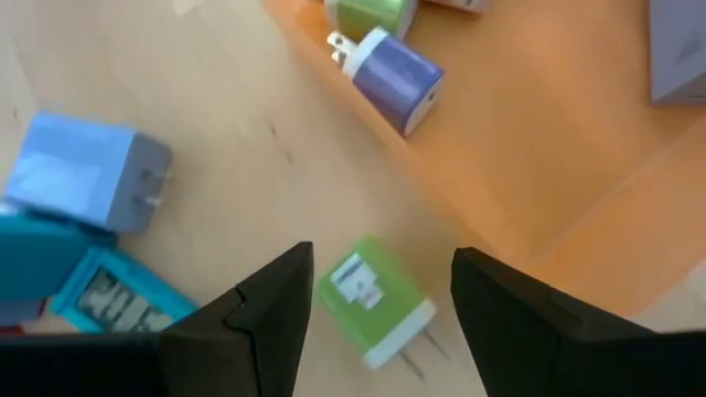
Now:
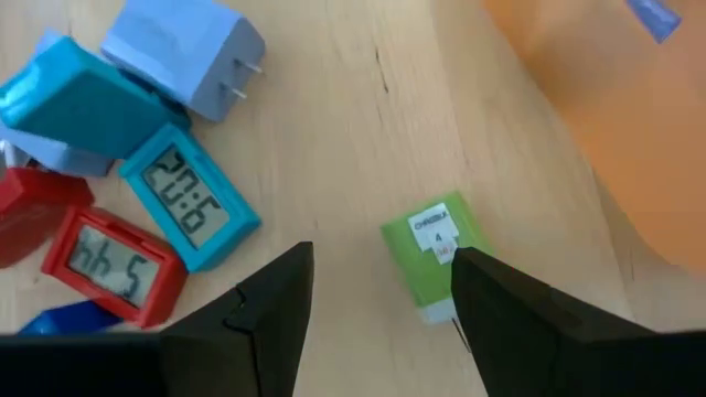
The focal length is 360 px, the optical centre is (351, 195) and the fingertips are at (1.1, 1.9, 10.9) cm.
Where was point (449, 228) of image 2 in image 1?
[367, 274]
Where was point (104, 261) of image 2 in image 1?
out of view
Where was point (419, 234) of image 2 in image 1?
[342, 287]
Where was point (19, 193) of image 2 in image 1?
out of view
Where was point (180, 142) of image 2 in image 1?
[108, 262]
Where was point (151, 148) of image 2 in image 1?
[80, 276]
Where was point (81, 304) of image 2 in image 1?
out of view
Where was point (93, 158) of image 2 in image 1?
[21, 303]
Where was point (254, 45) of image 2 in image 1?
[159, 155]
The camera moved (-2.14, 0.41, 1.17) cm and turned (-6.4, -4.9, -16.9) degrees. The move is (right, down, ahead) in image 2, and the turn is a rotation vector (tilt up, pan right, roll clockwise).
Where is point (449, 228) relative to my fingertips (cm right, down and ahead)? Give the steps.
Same point in image 1: (367, 274)
Lens distortion: small
Corrected for the turn = (367, 274) rotated by (6.4, 4.9, 16.9) degrees = (379, 239)
Parallax in x = 379 − 449 = -70 px
Pixels from centre = 379 − 351 = 28 px
Depth = (focal length × move right − pixels from centre × move ahead) ÷ parallax = (360 × (-2.14) − 28 × 1.17) ÷ (-70) = (-770.4 − 32.76) ÷ (-70) = -803.16 ÷ (-70) = 11.5 cm
Right of the camera = (x − centre x) × depth ÷ focal length = (449 − 351) × 11.5 ÷ 360 = 3.1 cm
Down from the camera = (y − centre y) × depth ÷ focal length = (228 − 195) × 11.5 ÷ 360 = 1.1 cm
Offset = (right, down, depth) − fingertips = (3.1, 1.1, 11.5) − (1.1, 1.9, 10.9) = (2.0, -0.8, 0.6) cm
Would closing now pinch that exact spot? maybe
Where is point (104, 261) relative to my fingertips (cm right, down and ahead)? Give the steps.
Same point in image 1: out of view, so can't triangulate
Depth by eye ≈ 15.9 cm
Right of the camera = (x − centre x) × depth ÷ focal length = (104 − 351) × 15.9 ÷ 360 = -10.9 cm
Down from the camera = (y − centre y) × depth ÷ focal length = (261 − 195) × 15.9 ÷ 360 = 2.9 cm
Offset = (right, down, depth) − fingertips = (-10.9, 2.9, 15.9) − (1.1, 1.9, 10.9) = (-12.0, 1.0, 5.0) cm
Would closing now pinch that exact spot? no
